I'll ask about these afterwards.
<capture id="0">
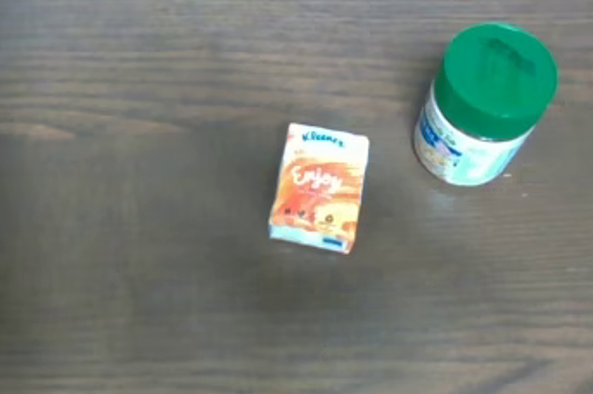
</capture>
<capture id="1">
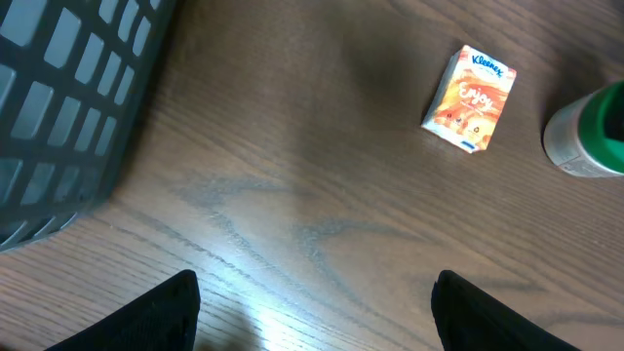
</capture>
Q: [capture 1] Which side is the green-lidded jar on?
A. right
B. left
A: A
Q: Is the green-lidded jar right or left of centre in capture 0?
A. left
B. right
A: B
